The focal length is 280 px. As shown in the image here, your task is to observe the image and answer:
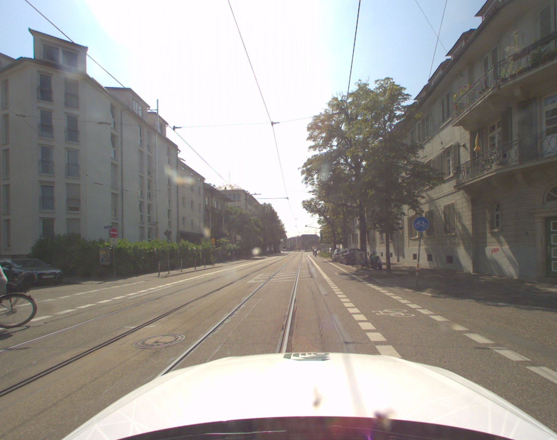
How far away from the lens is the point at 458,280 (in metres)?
11.6

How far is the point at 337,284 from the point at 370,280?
295cm

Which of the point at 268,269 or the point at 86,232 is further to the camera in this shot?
the point at 86,232

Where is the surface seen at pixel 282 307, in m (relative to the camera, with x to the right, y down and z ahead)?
(0.13, 2.30, 7.29)

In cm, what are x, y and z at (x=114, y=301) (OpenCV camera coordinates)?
(-514, 260, 918)

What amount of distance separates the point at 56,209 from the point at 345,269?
22252 mm

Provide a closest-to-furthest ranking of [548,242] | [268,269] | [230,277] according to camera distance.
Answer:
[548,242] → [230,277] → [268,269]

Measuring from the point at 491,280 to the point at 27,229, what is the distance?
29519 mm

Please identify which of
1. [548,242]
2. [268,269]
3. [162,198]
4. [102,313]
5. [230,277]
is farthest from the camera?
[162,198]

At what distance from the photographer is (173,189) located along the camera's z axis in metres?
39.1

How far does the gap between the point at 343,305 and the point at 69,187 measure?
24.6 metres

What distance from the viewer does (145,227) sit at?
105 ft

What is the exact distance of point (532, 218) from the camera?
10288 mm

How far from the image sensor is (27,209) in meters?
22.4

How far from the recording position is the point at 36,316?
647 centimetres

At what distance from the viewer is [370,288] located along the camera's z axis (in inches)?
417

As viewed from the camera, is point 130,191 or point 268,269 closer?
point 268,269

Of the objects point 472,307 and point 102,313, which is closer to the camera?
point 472,307

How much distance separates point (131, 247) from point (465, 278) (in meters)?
19.6

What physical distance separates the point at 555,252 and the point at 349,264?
53.7ft

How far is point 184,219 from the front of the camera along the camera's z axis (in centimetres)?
4255

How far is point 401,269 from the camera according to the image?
17248mm

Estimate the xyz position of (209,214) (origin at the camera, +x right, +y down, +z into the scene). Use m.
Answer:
(-12.49, -0.80, 53.85)
